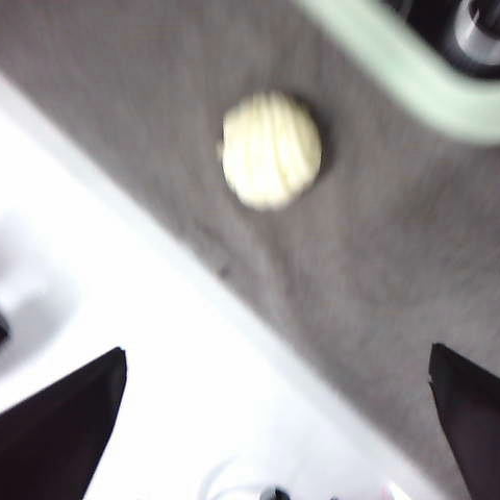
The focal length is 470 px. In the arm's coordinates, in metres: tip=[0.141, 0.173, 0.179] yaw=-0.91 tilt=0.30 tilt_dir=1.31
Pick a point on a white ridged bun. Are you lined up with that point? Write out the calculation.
White ridged bun: at (271, 151)
Going straight down, the gripper lands at: (326, 264)
Error right in the picture ≈ -0.027 m
Error up in the picture ≈ 0.063 m
Picture right, in the arm's axes = (cos(yaw), sin(yaw)) = (cos(-0.91), sin(-0.91)) = (0.614, -0.790)
Picture up, in the arm's axes = (-sin(yaw), cos(yaw)) = (0.790, 0.614)
Move = error right × picture right + error up × picture up = -0.027 × (0.614, -0.790) + 0.063 × (0.790, 0.614) = (0.033, 0.060) m
New position = tip + move = (0.141, 0.173) + (0.033, 0.060) = (0.174, 0.233) m
Distance to move = √(0.033² + 0.060²) = 0.068 m
Lined up (within 0.02 m)? 0.068 ≥ 0.02, so no
